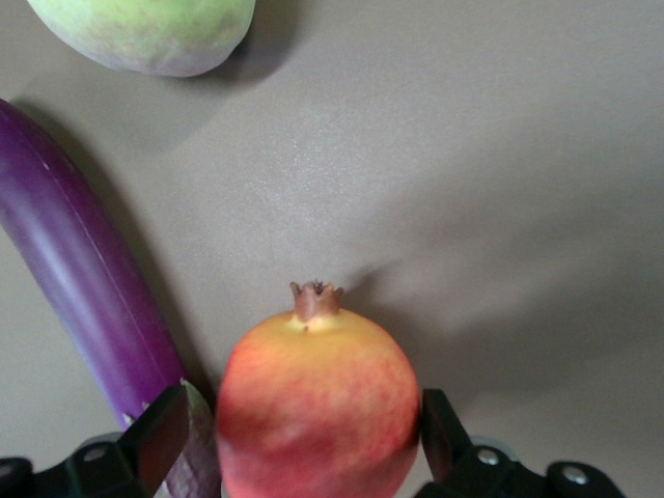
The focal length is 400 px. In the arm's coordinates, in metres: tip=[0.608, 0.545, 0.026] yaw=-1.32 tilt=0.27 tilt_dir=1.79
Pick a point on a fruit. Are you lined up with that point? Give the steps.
Fruit: pixel (310, 410)
Going straight down, the gripper lands at: (308, 396)
Gap right in the image ≈ 0.014 m
Gap up in the image ≈ 0.015 m (measured parallel to the ground, though from here the point appears below the landing spot)
Image right, in the arm's axes = (cos(yaw), sin(yaw)) = (cos(-1.32), sin(-1.32)) = (0.248, -0.969)
Image up, in the arm's axes = (-sin(yaw), cos(yaw)) = (0.969, 0.248)
Move = gap right × image right + gap up × image up = 0.014 × (0.248, -0.969) + 0.015 × (0.969, 0.248) = (0.018, -0.010) m
Goal = tip + move = (0.608, 0.545) + (0.018, -0.010) = (0.626, 0.535) m
Distance to move = √(0.018² + (-0.010)²) = 0.021 m
Lined up (within 0.02 m)? 0.021 ≥ 0.02, so no
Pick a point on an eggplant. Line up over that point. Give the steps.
Eggplant: pixel (79, 279)
Going straight down, the gripper lands at: (308, 396)
Gap right in the image ≈ -0.102 m
Gap up in the image ≈ 0.047 m
Image right, in the arm's axes = (cos(yaw), sin(yaw)) = (cos(-1.32), sin(-1.32)) = (0.248, -0.969)
Image up, in the arm's axes = (-sin(yaw), cos(yaw)) = (0.969, 0.248)
Move = gap right × image right + gap up × image up = -0.102 × (0.248, -0.969) + 0.047 × (0.969, 0.248) = (0.020, 0.110) m
Goal = tip + move = (0.608, 0.545) + (0.020, 0.110) = (0.628, 0.655) m
Distance to move = √(0.020² + 0.110²) = 0.112 m
Lined up before the move (within 0.02 m)? 0.112 ≥ 0.02, so no
